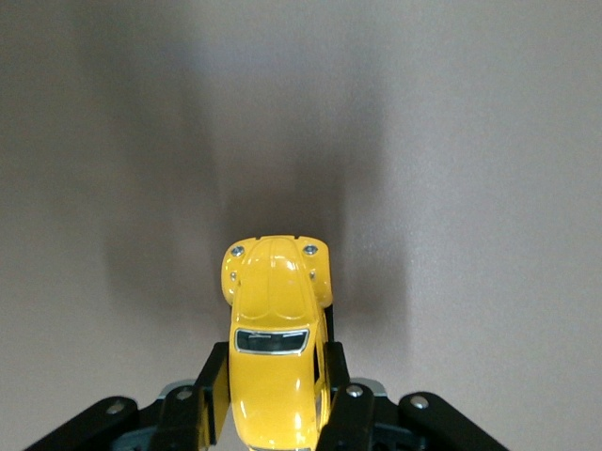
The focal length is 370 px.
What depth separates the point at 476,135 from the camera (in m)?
0.157

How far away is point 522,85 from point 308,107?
0.091 meters

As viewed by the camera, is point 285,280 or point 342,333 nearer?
point 285,280

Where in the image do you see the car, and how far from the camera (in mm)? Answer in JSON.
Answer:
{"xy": [275, 339], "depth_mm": 131}

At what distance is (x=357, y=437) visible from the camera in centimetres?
8.7

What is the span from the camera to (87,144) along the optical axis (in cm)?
16.7

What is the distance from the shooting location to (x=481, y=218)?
163mm

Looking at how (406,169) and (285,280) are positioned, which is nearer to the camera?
(285,280)

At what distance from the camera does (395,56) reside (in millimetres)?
154

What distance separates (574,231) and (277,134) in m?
0.139

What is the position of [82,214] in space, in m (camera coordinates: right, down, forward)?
(-0.105, -0.006, 0.172)

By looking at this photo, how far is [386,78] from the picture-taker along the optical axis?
6.13 inches

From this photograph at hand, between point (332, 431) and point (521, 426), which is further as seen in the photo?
point (521, 426)

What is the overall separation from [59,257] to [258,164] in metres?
0.108

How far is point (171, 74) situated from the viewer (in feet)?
0.526

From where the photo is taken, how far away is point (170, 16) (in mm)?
155

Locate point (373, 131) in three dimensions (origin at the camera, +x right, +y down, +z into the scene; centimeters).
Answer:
(3.1, -4.2, 15.9)

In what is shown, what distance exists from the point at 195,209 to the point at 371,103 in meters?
0.092
